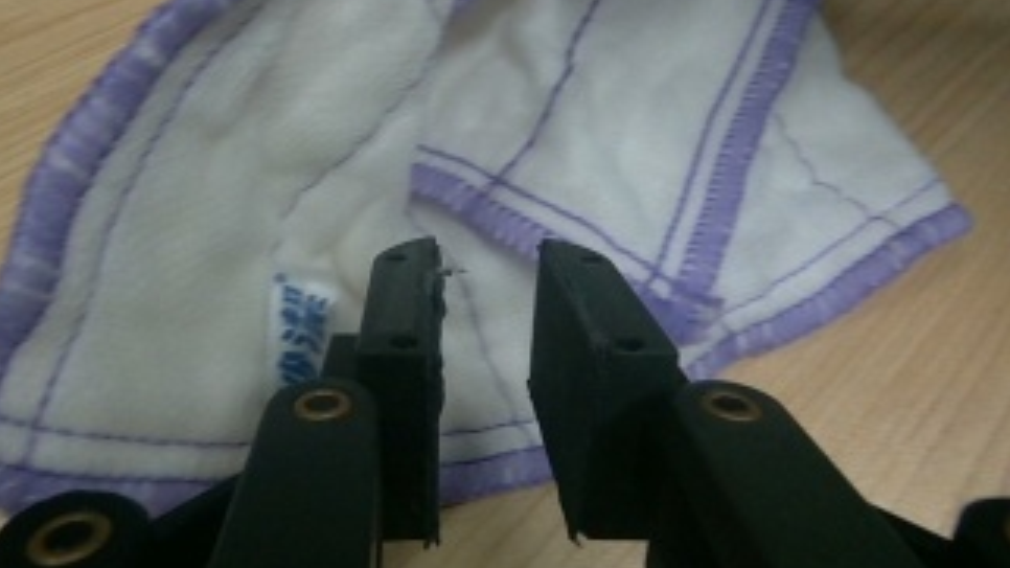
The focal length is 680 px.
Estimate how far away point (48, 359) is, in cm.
12.8
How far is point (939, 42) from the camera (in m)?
0.182
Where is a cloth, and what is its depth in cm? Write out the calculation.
Location: (494, 76)
Opposite edges: (24, 212), (943, 182)
Span in the image = √((943 − 24)² + (212 − 182)²) = 919 px
True span ≈ 20.7 cm
Depth = focal length × true span ÷ span in the image = 680 × 20.7 ÷ 919 = 15.3 cm
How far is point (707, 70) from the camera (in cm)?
15.6
